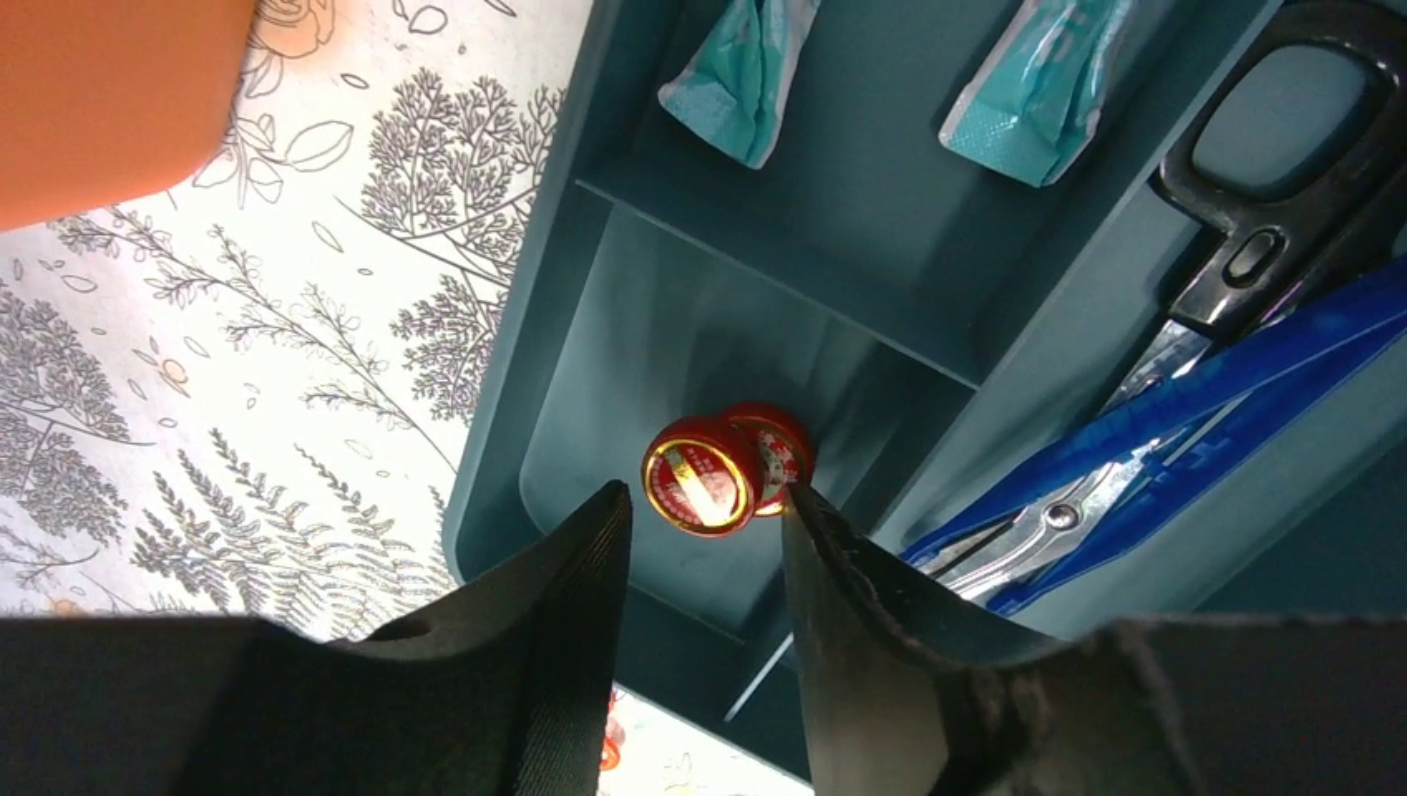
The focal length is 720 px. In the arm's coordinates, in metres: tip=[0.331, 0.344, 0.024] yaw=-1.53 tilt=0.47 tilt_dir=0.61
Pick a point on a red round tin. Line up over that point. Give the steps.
Red round tin: at (701, 468)
Spot straight below the gripper: (706, 494)
Offset right in the picture ≈ -0.002 m
Offset up in the picture ≈ 0.006 m
Picture right, in the arm's axes = (cos(yaw), sin(yaw)) = (cos(-1.53), sin(-1.53)) = (0.041, -0.999)
Picture up, in the arm's axes = (-sin(yaw), cos(yaw)) = (0.999, 0.041)
Move = offset right × picture right + offset up × picture up = -0.002 × (0.041, -0.999) + 0.006 × (0.999, 0.041) = (0.006, 0.002) m
New position = tip + move = (0.331, 0.344) + (0.006, 0.002) = (0.337, 0.346) m
Length of the move = √(0.006² + 0.002²) = 0.006 m
Lined up to begin with (within 0.02 m)? 0.006 < 0.02, so yes
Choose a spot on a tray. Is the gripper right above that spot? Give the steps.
Tray: at (886, 291)
Spot straight below the gripper: (706, 494)
Offset right in the picture ≈ 0.032 m
Offset up in the picture ≈ 0.044 m
Picture right, in the arm's axes = (cos(yaw), sin(yaw)) = (cos(-1.53), sin(-1.53)) = (0.041, -0.999)
Picture up, in the arm's axes = (-sin(yaw), cos(yaw)) = (0.999, 0.041)
Move = offset right × picture right + offset up × picture up = 0.032 × (0.041, -0.999) + 0.044 × (0.999, 0.041) = (0.045, -0.030) m
New position = tip + move = (0.331, 0.344) + (0.045, -0.030) = (0.376, 0.314) m
Length of the move = √(0.045² + (-0.030)²) = 0.054 m
Lined up (within 0.02 m)? 0.054 ≥ 0.02, so no
